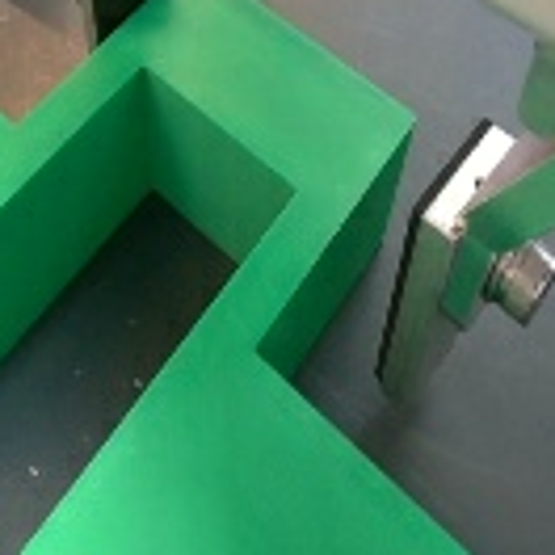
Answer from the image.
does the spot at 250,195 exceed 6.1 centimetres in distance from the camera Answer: yep
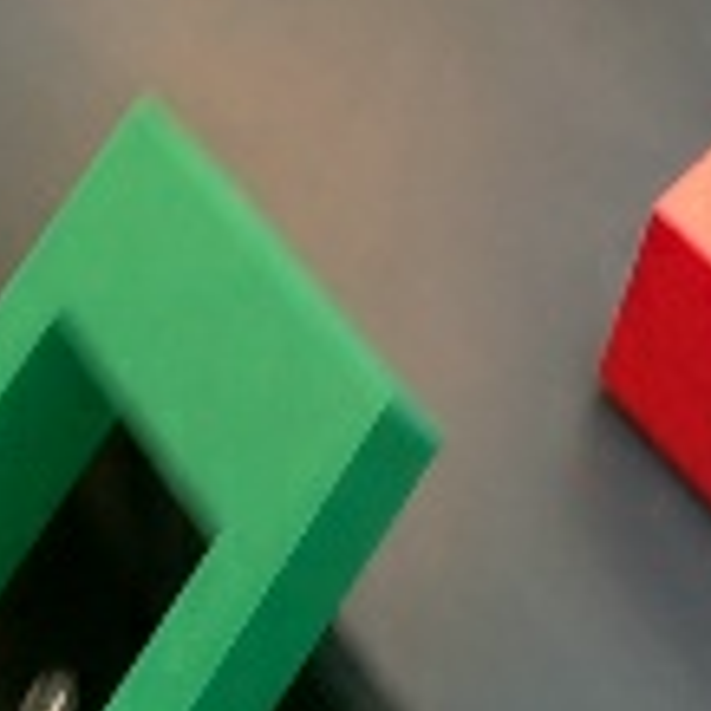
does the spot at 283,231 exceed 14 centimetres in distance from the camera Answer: yep
